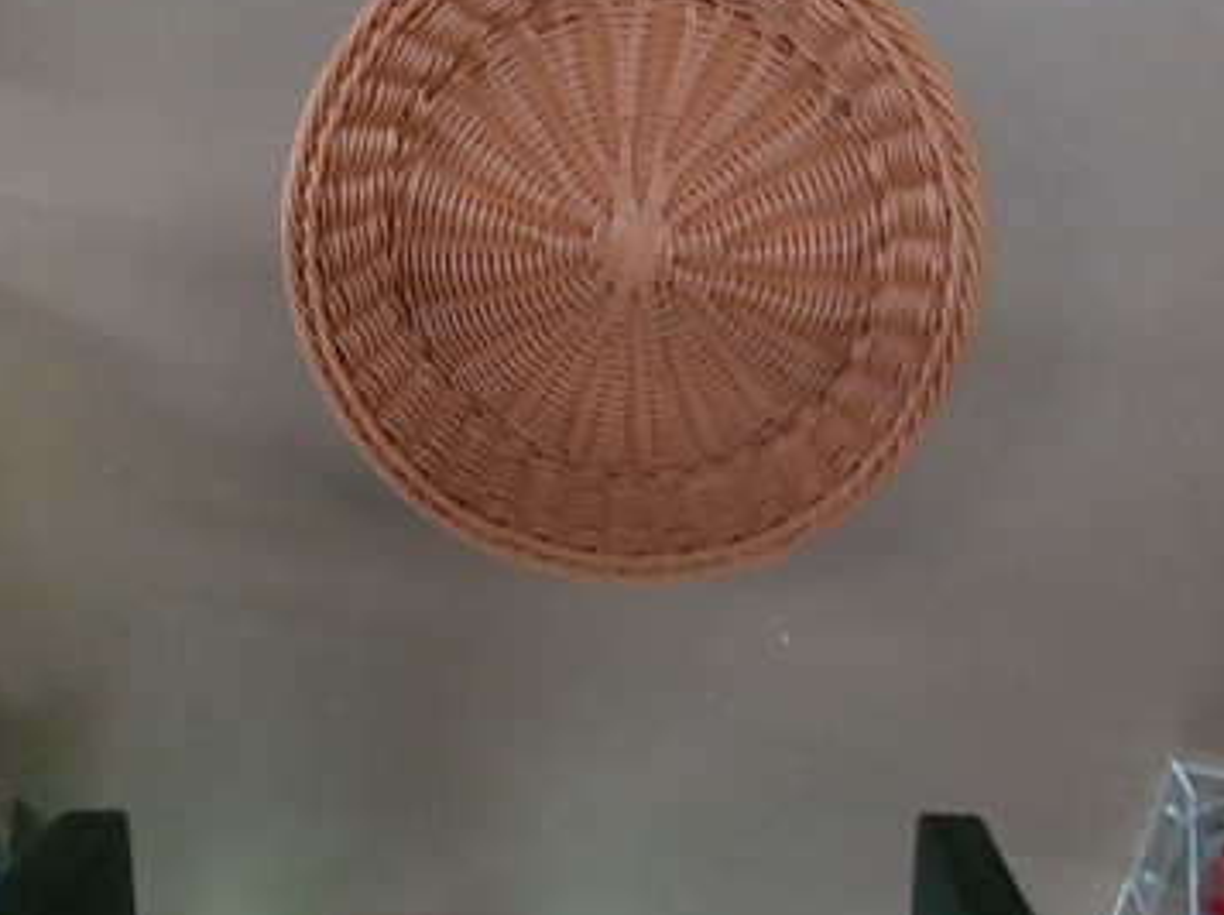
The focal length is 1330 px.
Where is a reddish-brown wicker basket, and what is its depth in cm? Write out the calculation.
Position in the image: (636, 245)
Endpoints: (286, 234), (985, 234)
Apparent span = 985 - 286 = 699 px
Actual span: about 29.1 cm
Depth = focal length * actual span / apparent span = 1330 * 29.1 / 699 = 55.4 cm
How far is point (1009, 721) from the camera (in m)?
0.670
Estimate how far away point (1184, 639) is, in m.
0.650
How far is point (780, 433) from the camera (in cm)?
61.4
